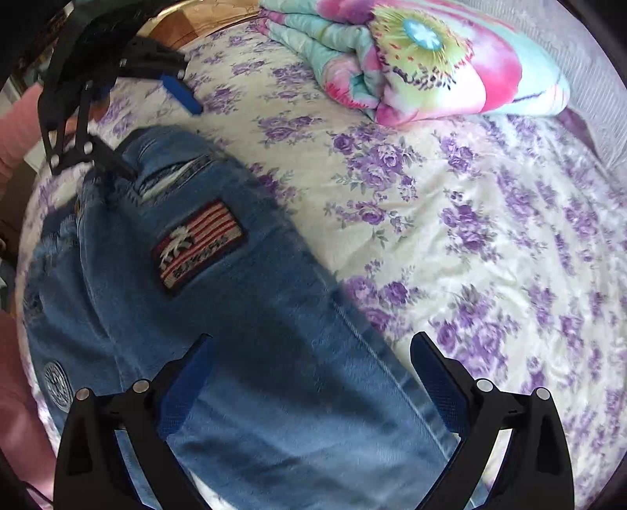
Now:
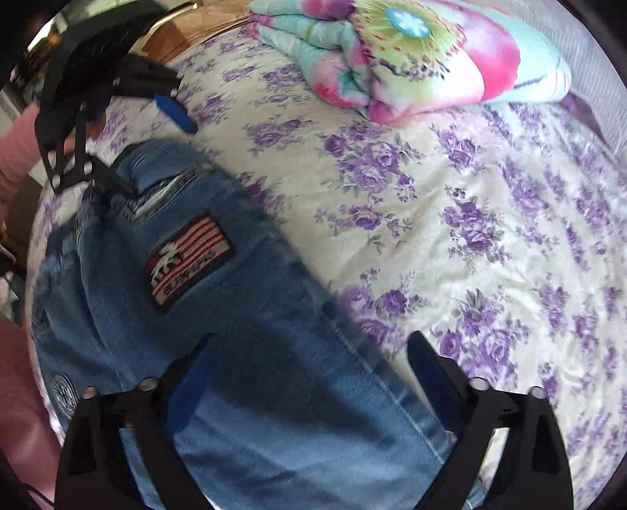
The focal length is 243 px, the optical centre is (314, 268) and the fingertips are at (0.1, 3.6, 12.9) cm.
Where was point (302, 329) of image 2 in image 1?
[311, 314]
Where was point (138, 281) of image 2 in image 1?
[144, 264]
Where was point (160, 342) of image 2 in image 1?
[168, 325]
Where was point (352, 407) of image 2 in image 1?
[356, 391]
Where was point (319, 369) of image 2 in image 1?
[327, 353]
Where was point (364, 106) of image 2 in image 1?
[372, 109]
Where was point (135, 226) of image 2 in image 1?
[143, 209]
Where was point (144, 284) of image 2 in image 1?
[152, 267]
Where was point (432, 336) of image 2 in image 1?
[429, 326]
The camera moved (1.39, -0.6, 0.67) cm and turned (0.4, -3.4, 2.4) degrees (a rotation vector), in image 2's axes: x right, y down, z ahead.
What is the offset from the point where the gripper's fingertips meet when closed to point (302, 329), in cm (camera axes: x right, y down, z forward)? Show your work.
In image 1: (311, 314)
Lens distortion: small
With the camera's turn undone = (311, 314) rotated by (-0.4, 3.4, -2.4) degrees = (327, 316)
Parallax in x = 327 - 302 = 25 px
Pixels from centre = 327 - 314 = 13 px
Depth = (focal length * move right - pixels from centre * move ahead) / parallax = (243 * 1.39 - 13 * 0.67) / 25 = (337.77 - 8.71) / 25 = 329.06 / 25 = 13.2 cm
Right of the camera = (x - centre x) * depth / focal length = (302 - 314) * 13.2 / 243 = -0.7 cm
Down from the camera = (y - centre y) * depth / focal length = (329 - 268) * 13.2 / 243 = 3.3 cm
From the fingertips = (right, down, depth) - fingertips = (-0.7, 3.3, 13.2) - (0.1, 3.6, 12.9) = (-0.8, -0.3, 0.3) cm
Between the fingers? yes
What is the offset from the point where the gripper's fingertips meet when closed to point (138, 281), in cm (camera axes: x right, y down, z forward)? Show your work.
In image 1: (144, 264)
Lens distortion: too large to triangulate
Depth: about 13.3 cm
Right of the camera: about -11.9 cm
Down from the camera: about 0.9 cm
From the fingertips = (right, down, depth) - fingertips = (-11.9, 0.9, 13.3) - (0.1, 3.6, 12.9) = (-12.0, -2.7, 0.4) cm
Between the fingers? no
